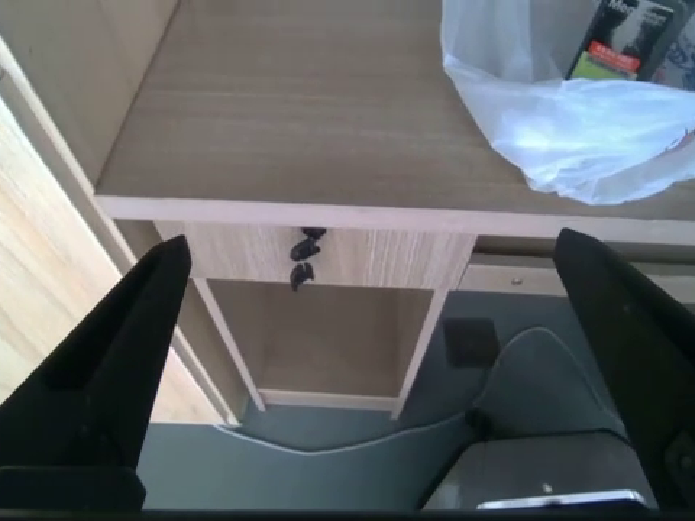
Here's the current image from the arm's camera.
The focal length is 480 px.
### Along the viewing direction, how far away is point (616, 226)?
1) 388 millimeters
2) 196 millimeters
1

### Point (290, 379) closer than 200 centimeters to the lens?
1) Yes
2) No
1

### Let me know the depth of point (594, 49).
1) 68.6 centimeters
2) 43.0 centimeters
2

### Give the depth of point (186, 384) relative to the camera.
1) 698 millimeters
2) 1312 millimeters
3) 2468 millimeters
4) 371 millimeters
1

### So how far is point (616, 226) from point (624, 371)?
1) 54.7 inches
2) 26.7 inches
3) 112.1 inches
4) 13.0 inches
4

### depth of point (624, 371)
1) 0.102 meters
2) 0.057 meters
1

